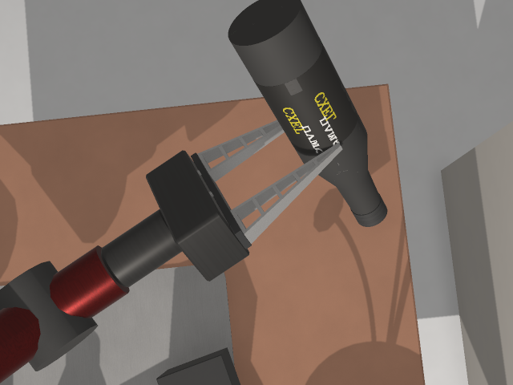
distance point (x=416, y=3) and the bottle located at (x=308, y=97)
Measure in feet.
The real-world distance between point (x=416, y=3) and the bottle located at (x=308, y=97) is approximately 3.8 ft.
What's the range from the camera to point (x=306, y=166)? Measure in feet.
The camera is separated from point (x=306, y=166) by 2.0 ft.
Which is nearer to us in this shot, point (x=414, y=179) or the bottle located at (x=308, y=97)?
In this photo, of point (x=414, y=179) and the bottle located at (x=308, y=97), the one closer to the camera is the bottle located at (x=308, y=97).
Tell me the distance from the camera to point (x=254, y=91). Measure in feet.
By my estimate, point (x=254, y=91) is 5.3 ft from the camera.
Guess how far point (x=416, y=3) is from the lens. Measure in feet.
Point (x=416, y=3) sits 5.4 ft from the camera.
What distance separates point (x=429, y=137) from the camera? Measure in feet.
The depth of point (x=429, y=137) is 5.3 ft.
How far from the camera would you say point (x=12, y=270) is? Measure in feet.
The camera sees point (x=12, y=270) at a depth of 2.5 ft.
